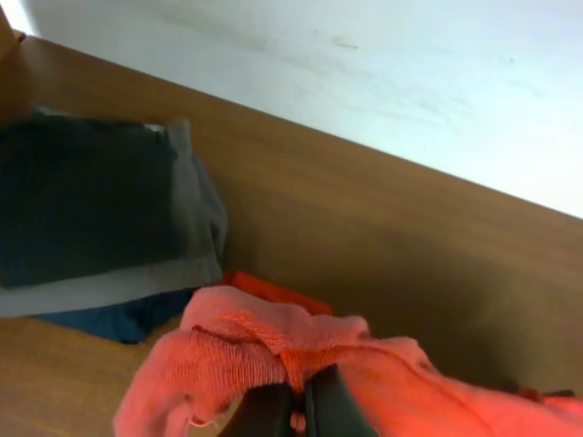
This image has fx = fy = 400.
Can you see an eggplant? no
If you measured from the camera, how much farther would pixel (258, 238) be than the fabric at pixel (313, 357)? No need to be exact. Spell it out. nineteen inches
